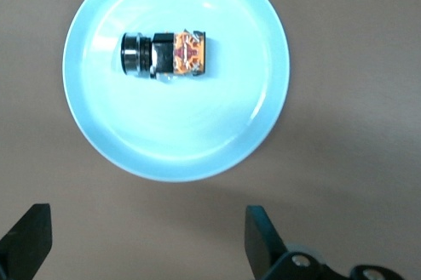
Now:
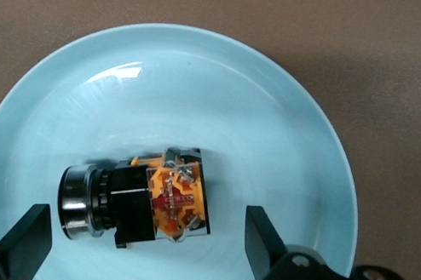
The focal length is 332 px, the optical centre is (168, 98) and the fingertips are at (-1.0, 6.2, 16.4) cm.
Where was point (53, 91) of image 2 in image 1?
out of view
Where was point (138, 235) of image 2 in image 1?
[164, 69]
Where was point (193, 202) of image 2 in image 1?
[198, 54]
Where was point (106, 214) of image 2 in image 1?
[147, 60]
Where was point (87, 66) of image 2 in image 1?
out of view
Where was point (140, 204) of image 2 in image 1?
[167, 51]
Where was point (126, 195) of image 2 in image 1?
[160, 46]
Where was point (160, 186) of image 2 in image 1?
[180, 43]
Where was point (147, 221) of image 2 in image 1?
[170, 62]
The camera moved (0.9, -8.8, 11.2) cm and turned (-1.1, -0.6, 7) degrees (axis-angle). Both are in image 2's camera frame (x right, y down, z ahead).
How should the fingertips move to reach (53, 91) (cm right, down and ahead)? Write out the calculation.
In image 1: out of view, so can't triangulate
Depth ≈ 16.6 cm
Right of the camera = (x - centre x) × depth / focal length = (53 - 168) × 16.6 / 332 = -5.8 cm
Down from the camera = (y - centre y) × depth / focal length = (91 - 98) × 16.6 / 332 = -0.4 cm
From the fingertips = (right, down, depth) - fingertips = (-5.8, -0.4, 16.6) - (-1.0, 6.2, 16.4) = (-4.8, -6.6, 0.2) cm
Between the fingers? no
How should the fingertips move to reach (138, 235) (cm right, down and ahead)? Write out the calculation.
In image 1: (164, 69)
Lens distortion: small
Corrected for the turn = (164, 69) rotated by (1.1, 0.6, -7) degrees = (164, 63)
Parallax in y = 63 - 235 = -172 px
Pixels from centre = 63 - 98 = -35 px
Depth = (focal length × move down - pixels from centre × move ahead) / parallax = (332 × (-8.8) - (-35) × 11.2) / (-172) = (-2921.6 - (-392)) / (-172) = -2529.6 / (-172) = 14.7 cm
Right of the camera = (x - centre x) × depth / focal length = (138 - 168) × 14.7 / 332 = -1.3 cm
Down from the camera = (y - centre y) × depth / focal length = (235 - 98) × 14.7 / 332 = 6.1 cm
From the fingertips = (right, down, depth) - fingertips = (-1.3, 6.1, 14.7) - (-1.0, 6.2, 16.4) = (-0.3, -0.1, -1.7) cm
Between the fingers? yes
